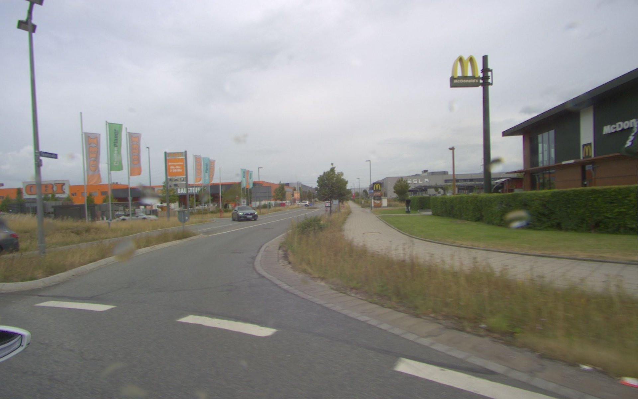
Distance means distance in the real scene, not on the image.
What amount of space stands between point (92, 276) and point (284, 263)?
4.69 m

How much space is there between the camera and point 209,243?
14.4 metres

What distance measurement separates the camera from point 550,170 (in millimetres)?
35976

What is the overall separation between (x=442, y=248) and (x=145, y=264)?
8660 mm

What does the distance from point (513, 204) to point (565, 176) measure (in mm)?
25762

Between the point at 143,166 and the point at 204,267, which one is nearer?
the point at 204,267

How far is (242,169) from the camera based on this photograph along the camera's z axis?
7830 cm

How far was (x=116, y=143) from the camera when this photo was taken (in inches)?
1237

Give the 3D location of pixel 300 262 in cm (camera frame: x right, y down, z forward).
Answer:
(-54, 157, 935)

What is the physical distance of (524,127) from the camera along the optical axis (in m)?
37.8

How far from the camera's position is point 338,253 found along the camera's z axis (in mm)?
9207

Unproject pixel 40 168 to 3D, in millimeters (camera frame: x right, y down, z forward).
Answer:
(-8081, -1047, 9461)

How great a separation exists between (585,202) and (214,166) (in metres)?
56.6

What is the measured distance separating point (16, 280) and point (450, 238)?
40.4 feet

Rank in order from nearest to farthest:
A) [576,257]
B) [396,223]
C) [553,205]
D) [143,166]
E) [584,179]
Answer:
[576,257] < [553,205] < [396,223] < [584,179] < [143,166]

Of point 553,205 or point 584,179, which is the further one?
point 584,179

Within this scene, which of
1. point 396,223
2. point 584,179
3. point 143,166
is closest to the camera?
point 396,223

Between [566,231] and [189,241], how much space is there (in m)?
15.7

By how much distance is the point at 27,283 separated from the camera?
6618 mm

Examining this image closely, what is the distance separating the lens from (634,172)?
2476cm

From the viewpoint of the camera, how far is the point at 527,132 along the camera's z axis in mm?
40364

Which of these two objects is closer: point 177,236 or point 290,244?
point 290,244

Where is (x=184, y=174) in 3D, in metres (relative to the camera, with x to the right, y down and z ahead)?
(-14.33, -3.23, 34.65)
